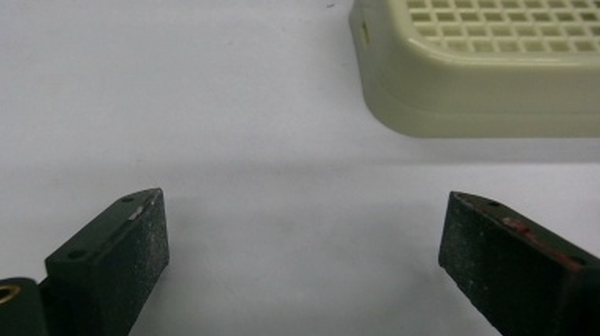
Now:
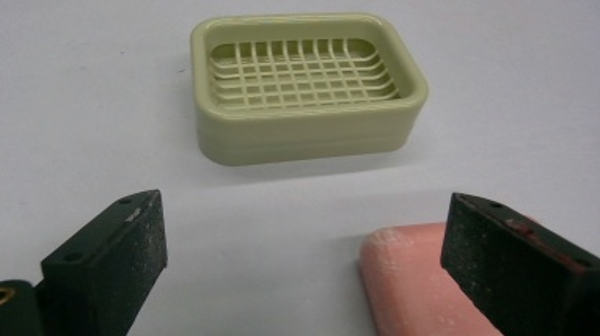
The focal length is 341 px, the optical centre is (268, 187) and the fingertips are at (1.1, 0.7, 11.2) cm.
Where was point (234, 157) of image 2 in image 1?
[426, 125]
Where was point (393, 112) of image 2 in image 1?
out of view
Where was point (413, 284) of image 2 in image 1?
out of view
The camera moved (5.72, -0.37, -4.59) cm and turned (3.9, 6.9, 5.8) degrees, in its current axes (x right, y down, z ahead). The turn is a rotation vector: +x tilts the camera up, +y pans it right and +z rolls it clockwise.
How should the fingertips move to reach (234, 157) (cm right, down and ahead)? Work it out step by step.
Same point in image 1: (426, 125)
Lens distortion: small
Without the rotation = (426, 125) rotated by (-3.9, -6.9, -5.8) degrees = (372, 138)
Disparity in x = 372 - 234 = 138 px
Pixels from centre = 372 - 268 = 104 px
Depth = (focal length × move right - pixels from centre × move ahead) / disparity = (341 × 5.72 - 104 × (-4.59)) / 138 = (1950.52 - (-477.36)) / 138 = 2427.88 / 138 = 17.6 cm
Right of the camera = (x - centre x) × depth / focal length = (234 - 268) × 17.6 / 341 = -1.8 cm
Down from the camera = (y - centre y) × depth / focal length = (157 - 187) × 17.6 / 341 = -1.5 cm
From the fingertips = (right, down, depth) - fingertips = (-1.8, -1.5, 17.6) - (1.1, 0.7, 11.2) = (-2.9, -2.2, 6.4) cm
If I closed now, would that point be between the fingertips? no
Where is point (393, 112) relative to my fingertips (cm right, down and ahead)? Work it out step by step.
Same point in image 1: out of view, so can't triangulate
Estimated depth ≈ 16.9 cm
Right of the camera = (x - centre x) × depth / focal length = (393 - 268) × 16.9 / 341 = 6.2 cm
Down from the camera = (y - centre y) × depth / focal length = (112 - 187) × 16.9 / 341 = -3.7 cm
From the fingertips = (right, down, depth) - fingertips = (6.2, -3.7, 16.9) - (1.1, 0.7, 11.2) = (5.1, -4.4, 5.7) cm
If I closed now, would that point be between the fingertips? no
